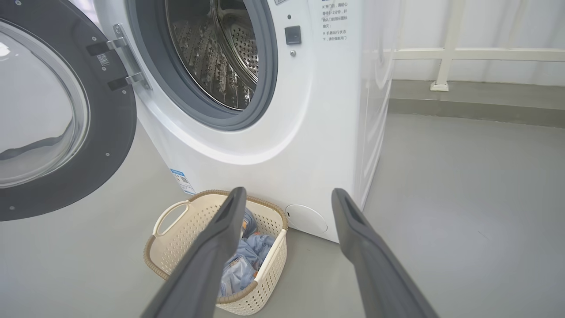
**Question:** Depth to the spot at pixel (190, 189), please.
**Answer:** 73.7cm

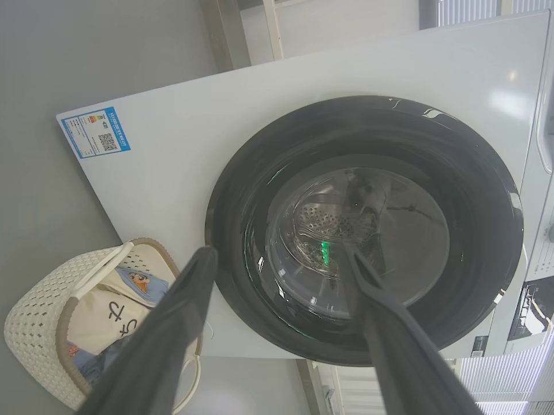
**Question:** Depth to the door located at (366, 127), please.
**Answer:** 36.0cm

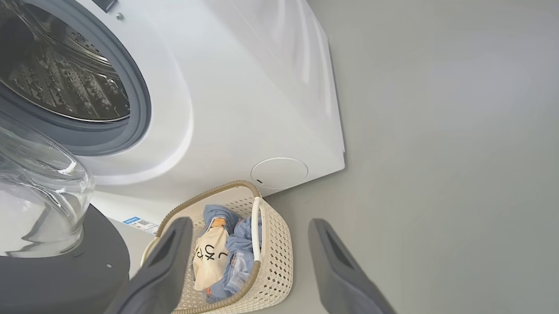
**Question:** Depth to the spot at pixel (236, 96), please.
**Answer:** 43.1cm

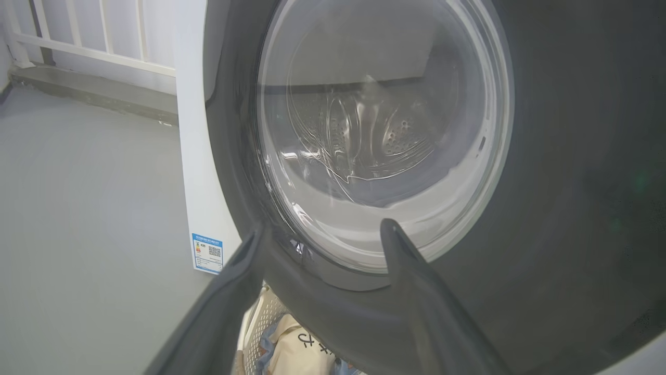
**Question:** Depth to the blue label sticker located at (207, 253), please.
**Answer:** 56.3cm

